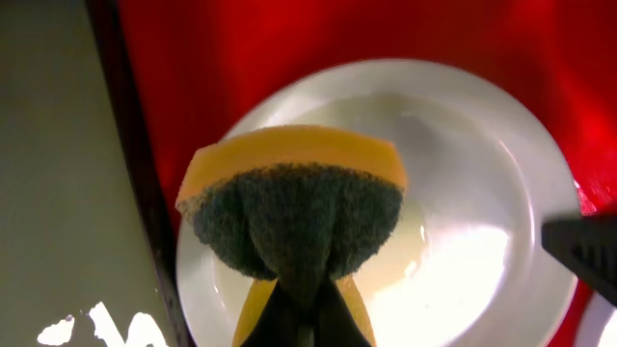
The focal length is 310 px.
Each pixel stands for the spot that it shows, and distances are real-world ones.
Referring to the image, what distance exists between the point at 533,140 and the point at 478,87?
0.134ft

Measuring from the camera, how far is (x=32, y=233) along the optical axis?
15.4 cm

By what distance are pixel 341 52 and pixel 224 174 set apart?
0.306ft

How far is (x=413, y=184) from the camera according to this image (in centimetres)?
15.9

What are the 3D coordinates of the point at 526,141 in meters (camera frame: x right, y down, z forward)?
(0.107, -0.016, 0.153)

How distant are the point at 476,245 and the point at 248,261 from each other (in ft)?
0.453

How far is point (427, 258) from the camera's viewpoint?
0.168 m

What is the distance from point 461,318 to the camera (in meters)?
0.177

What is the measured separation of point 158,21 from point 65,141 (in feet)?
0.233

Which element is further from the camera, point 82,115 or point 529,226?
point 529,226

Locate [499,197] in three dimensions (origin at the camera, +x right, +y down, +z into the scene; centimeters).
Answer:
(9.9, 1.2, 16.2)

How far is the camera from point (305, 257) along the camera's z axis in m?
0.075

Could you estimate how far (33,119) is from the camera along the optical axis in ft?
0.467

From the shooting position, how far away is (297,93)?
0.145m

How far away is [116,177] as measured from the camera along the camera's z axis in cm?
15.0

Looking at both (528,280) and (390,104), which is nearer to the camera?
(390,104)

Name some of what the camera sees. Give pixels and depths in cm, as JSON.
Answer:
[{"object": "sponge", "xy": [293, 208], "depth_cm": 7.4}, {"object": "green plate", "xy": [473, 183], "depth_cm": 16.1}, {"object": "dark tray", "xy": [48, 145], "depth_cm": 14.5}]
